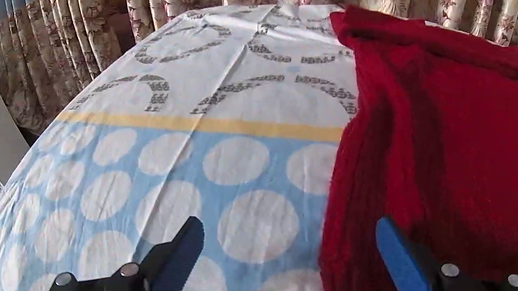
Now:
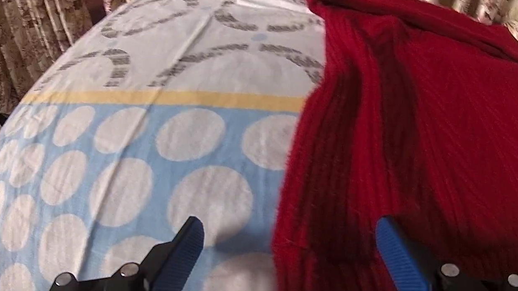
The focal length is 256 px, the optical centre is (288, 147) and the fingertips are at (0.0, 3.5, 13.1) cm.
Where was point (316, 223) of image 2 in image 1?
[358, 242]
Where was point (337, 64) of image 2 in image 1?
[368, 95]
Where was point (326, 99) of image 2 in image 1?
[361, 128]
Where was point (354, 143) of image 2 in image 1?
[388, 169]
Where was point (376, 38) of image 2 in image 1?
[402, 68]
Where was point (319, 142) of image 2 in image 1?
[358, 168]
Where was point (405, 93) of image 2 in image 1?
[431, 120]
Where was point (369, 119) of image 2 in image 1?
[401, 146]
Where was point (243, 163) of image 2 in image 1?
[289, 188]
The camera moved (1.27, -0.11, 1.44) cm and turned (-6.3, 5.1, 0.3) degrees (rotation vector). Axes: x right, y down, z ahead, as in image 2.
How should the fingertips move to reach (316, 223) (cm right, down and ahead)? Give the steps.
Same point in image 1: (358, 242)
Lens distortion: too large to triangulate
Depth by eye ~ 12.2 cm
Right of the camera ~ 1.4 cm
Down from the camera ~ 3.8 cm
From the fingertips = (right, down, depth) - fingertips = (1.4, 3.8, 12.2) - (0.0, 3.5, 13.1) = (1.4, 0.3, -0.9) cm
Would the fingertips close on that exact spot? yes
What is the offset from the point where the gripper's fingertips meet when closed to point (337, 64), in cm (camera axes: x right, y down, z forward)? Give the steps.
Same point in image 1: (368, 95)
Lens distortion: too large to triangulate
Depth by eye ~ 19.7 cm
Right of the camera ~ 3.9 cm
Down from the camera ~ -6.7 cm
From the fingertips = (right, down, depth) - fingertips = (3.9, -6.7, 19.7) - (0.0, 3.5, 13.1) = (3.9, -10.2, 6.6) cm
Would the fingertips close on that exact spot? no
